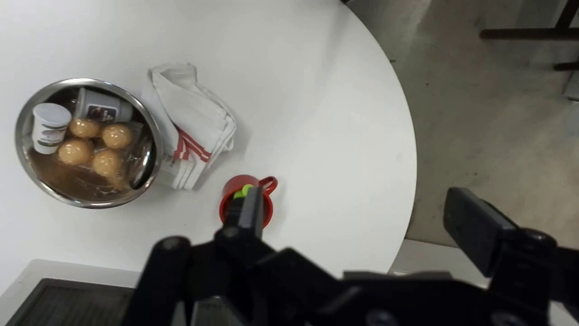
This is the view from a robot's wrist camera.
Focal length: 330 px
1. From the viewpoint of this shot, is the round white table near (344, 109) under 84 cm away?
yes
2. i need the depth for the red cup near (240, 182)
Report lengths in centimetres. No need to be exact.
62 cm
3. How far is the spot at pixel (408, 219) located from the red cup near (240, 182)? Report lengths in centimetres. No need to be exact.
39 cm
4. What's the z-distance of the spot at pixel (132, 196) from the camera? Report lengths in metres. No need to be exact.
0.52 m
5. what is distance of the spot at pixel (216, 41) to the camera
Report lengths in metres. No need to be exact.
0.56 m
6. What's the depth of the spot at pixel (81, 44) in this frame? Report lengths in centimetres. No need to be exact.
52 cm
